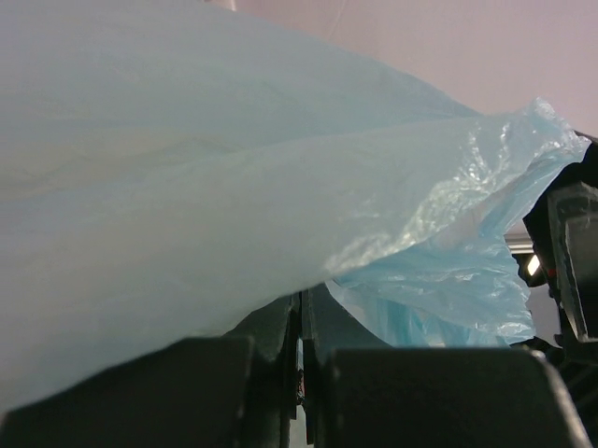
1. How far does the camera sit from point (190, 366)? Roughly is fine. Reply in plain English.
Seen from the camera, point (190, 366) lies at a depth of 3 centimeters.
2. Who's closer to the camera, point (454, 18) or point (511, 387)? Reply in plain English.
Of point (454, 18) and point (511, 387), the lower depth value goes to point (511, 387).
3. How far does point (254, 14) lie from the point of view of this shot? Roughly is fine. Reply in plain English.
The camera depth at point (254, 14) is 48 centimeters.
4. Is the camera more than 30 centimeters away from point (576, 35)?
yes
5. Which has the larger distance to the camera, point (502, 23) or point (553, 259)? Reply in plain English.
Of point (502, 23) and point (553, 259), the more remote from the camera is point (502, 23).
